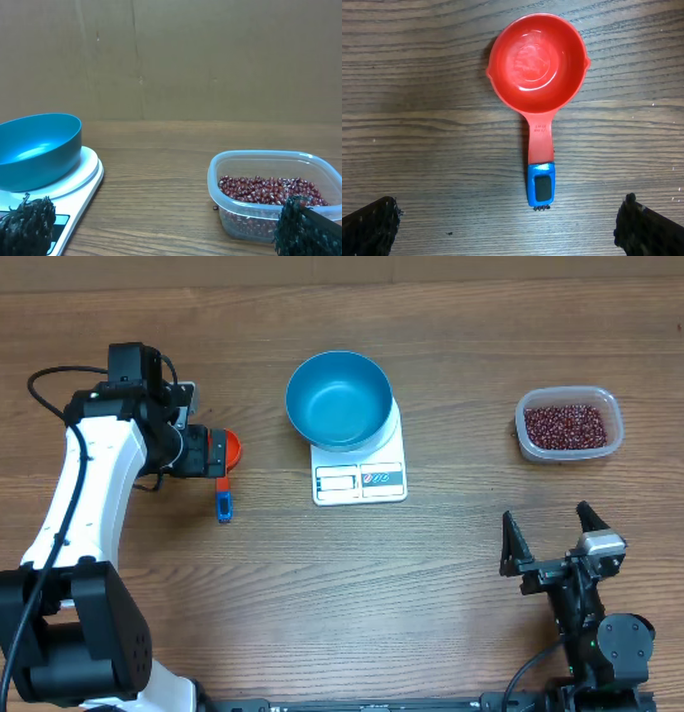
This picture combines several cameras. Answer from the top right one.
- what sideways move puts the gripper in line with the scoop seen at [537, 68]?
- 2.0 centimeters right.
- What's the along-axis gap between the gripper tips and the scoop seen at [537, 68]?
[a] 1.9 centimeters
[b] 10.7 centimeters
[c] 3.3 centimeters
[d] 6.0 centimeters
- [b] 10.7 centimeters
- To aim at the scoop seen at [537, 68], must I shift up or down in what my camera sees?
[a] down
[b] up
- [b] up
